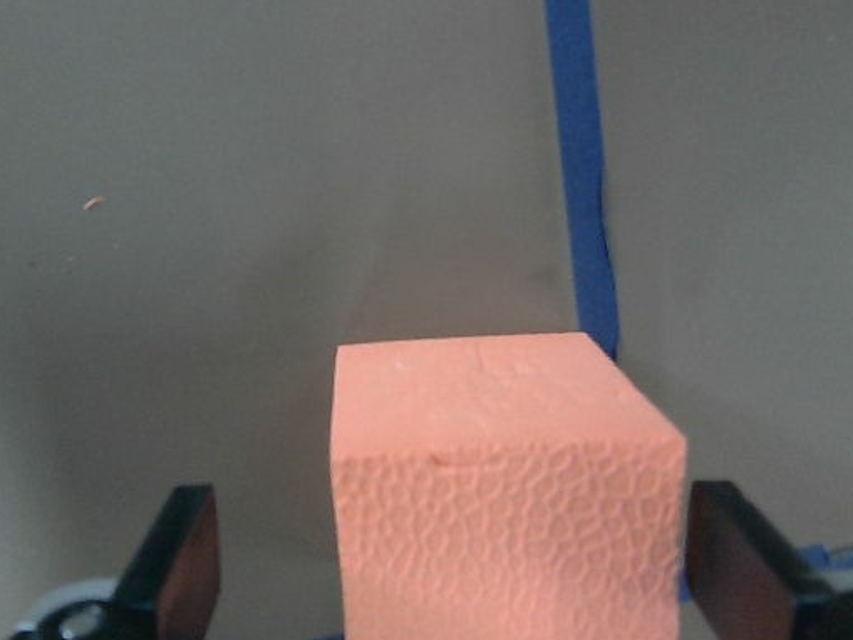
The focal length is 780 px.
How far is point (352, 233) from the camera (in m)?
0.181
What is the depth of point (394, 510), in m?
0.131
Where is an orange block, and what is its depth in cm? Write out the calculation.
Pixel: (508, 474)
Endpoints: (337, 526), (679, 526)
Size in pixels = 679 - 337 = 342 px
Physical size: about 5.8 cm
Depth = focal length * physical size / size in pixels = 780 * 5.8 / 342 = 13.2 cm
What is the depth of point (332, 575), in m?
0.203
